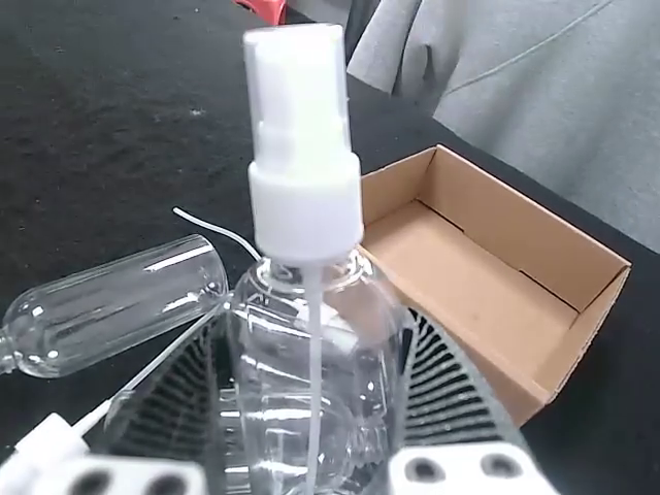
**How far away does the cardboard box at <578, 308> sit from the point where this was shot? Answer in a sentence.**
The distance between the lens and the cardboard box at <578, 308> is 12.5 inches.

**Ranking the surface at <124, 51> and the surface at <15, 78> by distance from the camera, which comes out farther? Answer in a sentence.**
Of the surface at <124, 51> and the surface at <15, 78>, the more distant from the viewpoint is the surface at <124, 51>.

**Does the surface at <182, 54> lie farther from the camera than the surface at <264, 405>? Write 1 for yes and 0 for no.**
1

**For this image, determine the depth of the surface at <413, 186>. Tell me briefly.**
The surface at <413, 186> is at a depth of 14.5 inches.

